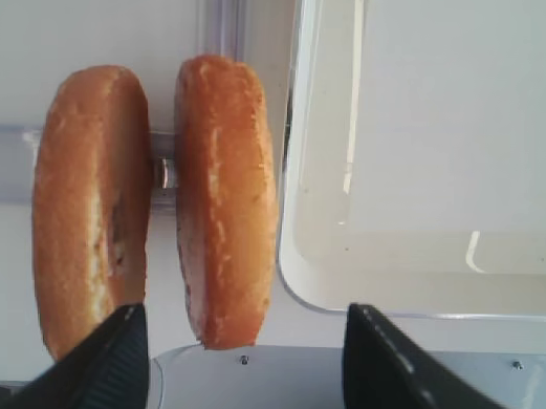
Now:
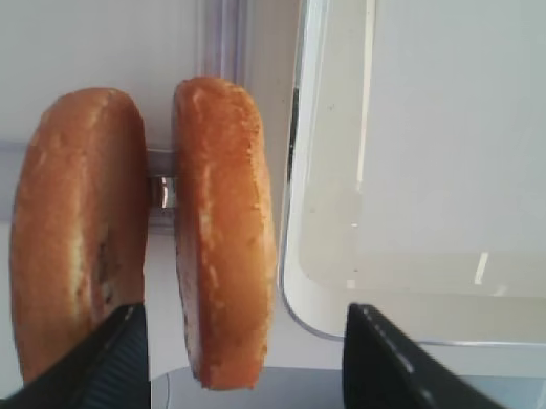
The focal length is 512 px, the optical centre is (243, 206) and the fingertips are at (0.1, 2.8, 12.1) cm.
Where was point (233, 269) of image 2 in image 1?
[238, 224]
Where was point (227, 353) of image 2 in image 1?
[232, 306]
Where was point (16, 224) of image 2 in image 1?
[38, 183]
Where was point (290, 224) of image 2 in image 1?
[286, 207]
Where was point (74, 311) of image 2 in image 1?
[92, 264]
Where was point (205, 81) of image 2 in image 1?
[210, 57]
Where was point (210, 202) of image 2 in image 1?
[217, 163]
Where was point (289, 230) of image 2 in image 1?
[285, 212]
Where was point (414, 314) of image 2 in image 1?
[404, 289]
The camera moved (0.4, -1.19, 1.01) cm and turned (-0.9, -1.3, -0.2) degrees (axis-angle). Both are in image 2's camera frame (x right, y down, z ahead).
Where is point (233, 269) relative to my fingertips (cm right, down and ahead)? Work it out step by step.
In image 1: (238, 224)
Lens distortion: small
Without the rotation = (238, 224) rotated by (0.9, 1.3, 0.2) degrees = (250, 216)
Parallax in y = 216 − 269 = -53 px
Pixels from centre = 216 − 206 = 10 px
Depth = (focal length × move down − pixels from centre × move ahead) / parallax = (512 × (-1.19) − 10 × 1.01) / (-53) = (-609.28 − 10.1) / (-53) = -619.38 / (-53) = 11.7 cm
Right of the camera = (x − centre x) × depth / focal length = (233 − 243) × 11.7 / 512 = -0.2 cm
Down from the camera = (y − centre y) × depth / focal length = (269 − 206) × 11.7 / 512 = 1.4 cm
Offset = (right, down, depth) − fingertips = (-0.2, 1.4, 11.7) − (0.1, 2.8, 12.1) = (-0.3, -1.4, -0.4) cm
If I closed now, would that point be between the fingertips? maybe
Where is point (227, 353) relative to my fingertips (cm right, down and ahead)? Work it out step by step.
In image 1: (232, 306)
Lens distortion: small
Without the rotation = (232, 306) rotated by (0.9, 1.3, 0.2) degrees = (243, 298)
Parallax in y = 298 − 353 = -55 px
Pixels from centre = 298 − 206 = 92 px
Depth = (focal length × move down − pixels from centre × move ahead) / parallax = (512 × (-1.19) − 92 × 1.01) / (-55) = (-609.28 − 92.92) / (-55) = -702.2 / (-55) = 12.8 cm
Right of the camera = (x − centre x) × depth / focal length = (227 − 243) × 12.8 / 512 = -0.4 cm
Down from the camera = (y − centre y) × depth / focal length = (353 − 206) × 12.8 / 512 = 3.7 cm
Offset = (right, down, depth) − fingertips = (-0.4, 3.7, 12.8) − (0.1, 2.8, 12.1) = (-0.5, 0.9, 0.7) cm
If I closed now, would that point be between the fingertips? maybe
